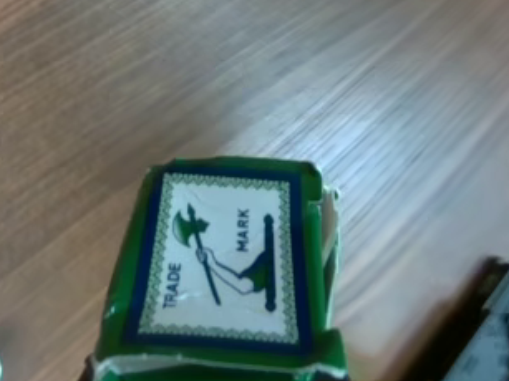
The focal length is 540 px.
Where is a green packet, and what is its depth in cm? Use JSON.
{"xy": [218, 343], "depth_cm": 6.3}
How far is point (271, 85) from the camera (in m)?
0.288
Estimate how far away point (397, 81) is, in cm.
34.5
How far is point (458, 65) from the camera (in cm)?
38.0
